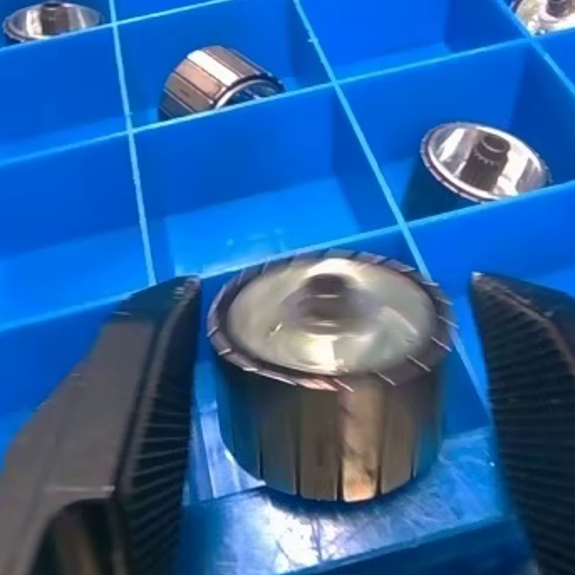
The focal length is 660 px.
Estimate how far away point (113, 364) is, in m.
0.077
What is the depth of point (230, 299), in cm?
10.0
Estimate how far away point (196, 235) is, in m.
0.185
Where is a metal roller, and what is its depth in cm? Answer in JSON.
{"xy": [331, 341], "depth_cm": 8.9}
